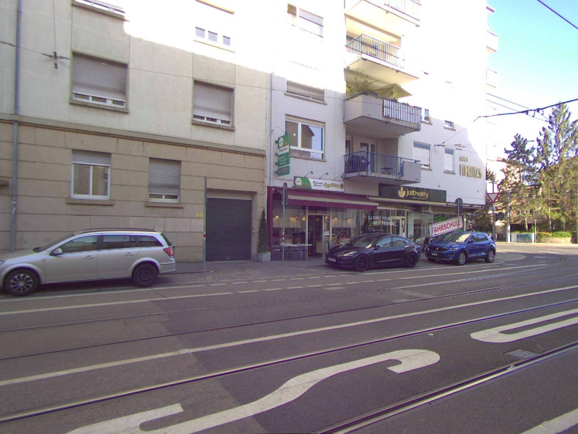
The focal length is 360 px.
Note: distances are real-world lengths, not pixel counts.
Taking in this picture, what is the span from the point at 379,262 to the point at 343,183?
523cm

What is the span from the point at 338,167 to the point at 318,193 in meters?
2.11

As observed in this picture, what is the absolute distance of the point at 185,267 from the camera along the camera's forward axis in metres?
12.3

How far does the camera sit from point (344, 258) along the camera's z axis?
544 inches

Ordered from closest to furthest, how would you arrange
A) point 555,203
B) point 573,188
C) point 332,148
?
1. point 332,148
2. point 573,188
3. point 555,203

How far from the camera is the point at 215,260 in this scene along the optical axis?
14556 millimetres

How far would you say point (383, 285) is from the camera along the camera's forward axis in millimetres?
9096

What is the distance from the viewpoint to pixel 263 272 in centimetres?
1214

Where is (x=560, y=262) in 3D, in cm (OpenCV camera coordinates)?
(1191, 193, 1537)

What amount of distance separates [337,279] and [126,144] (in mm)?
8964

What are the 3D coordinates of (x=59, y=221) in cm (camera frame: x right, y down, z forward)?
(-769, 13, 1207)

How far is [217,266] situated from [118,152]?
536 centimetres

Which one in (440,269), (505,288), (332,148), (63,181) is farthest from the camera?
(332,148)

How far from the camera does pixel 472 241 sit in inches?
688

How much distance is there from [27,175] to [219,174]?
6.47 metres

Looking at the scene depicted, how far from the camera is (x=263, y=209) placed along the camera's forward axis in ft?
52.3

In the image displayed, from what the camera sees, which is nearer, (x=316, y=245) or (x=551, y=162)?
(x=316, y=245)

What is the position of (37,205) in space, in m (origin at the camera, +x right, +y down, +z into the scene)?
(-8.20, -0.37, 11.76)

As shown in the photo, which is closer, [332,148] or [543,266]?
[543,266]

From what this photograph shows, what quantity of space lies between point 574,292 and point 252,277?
8.37 m

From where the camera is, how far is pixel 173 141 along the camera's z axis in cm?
1399

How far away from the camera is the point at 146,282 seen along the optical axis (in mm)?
9872

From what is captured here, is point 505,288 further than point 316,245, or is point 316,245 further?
point 316,245
